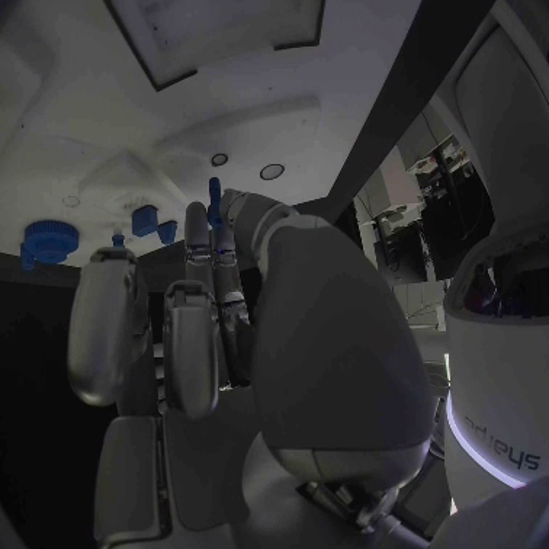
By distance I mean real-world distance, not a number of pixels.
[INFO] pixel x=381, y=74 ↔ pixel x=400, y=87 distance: 2.7 cm
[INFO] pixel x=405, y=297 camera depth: 323.6 cm
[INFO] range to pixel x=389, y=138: 16.8 cm
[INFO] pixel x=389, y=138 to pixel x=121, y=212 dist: 27.3 cm
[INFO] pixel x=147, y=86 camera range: 6.4 cm
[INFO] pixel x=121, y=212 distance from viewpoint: 13.9 cm
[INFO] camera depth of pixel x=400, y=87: 10.3 cm
